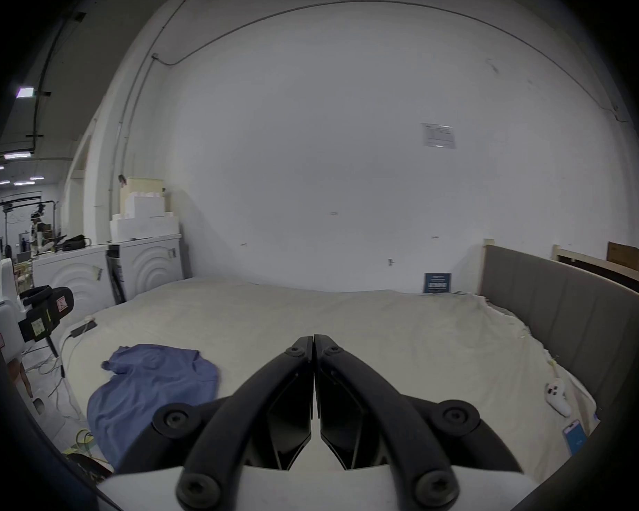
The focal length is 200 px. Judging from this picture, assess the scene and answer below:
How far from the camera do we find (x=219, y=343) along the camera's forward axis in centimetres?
58.2

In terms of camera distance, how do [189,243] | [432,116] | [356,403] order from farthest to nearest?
1. [189,243]
2. [432,116]
3. [356,403]

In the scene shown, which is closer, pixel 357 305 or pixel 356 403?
pixel 356 403

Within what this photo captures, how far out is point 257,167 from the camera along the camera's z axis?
1218 mm

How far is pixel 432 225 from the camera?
1.03m

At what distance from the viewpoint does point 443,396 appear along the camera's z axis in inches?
13.36

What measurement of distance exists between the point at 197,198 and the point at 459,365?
189.4 cm

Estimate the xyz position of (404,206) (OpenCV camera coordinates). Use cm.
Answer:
(49.4, -28.1, 105.3)

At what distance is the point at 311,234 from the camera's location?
1.21m

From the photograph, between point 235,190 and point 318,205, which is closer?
point 318,205

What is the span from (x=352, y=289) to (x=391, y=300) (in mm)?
294

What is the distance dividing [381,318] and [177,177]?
197.4cm

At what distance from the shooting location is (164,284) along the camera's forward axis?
1.08 m

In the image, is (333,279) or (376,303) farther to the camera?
(333,279)

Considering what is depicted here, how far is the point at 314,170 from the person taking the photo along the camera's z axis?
113.7cm

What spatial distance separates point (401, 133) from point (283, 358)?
50.97 inches

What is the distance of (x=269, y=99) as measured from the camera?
3.637 feet

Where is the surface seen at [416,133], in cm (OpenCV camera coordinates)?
(59.5, -74.1, 95.1)

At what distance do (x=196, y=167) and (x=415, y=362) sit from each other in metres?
1.91

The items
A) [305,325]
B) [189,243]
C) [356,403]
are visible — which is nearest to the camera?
[356,403]

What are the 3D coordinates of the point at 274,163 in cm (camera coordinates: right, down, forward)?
(-29.7, -60.4, 118.6)

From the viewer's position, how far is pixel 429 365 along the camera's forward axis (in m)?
0.47

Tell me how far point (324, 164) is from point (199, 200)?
1.06 m
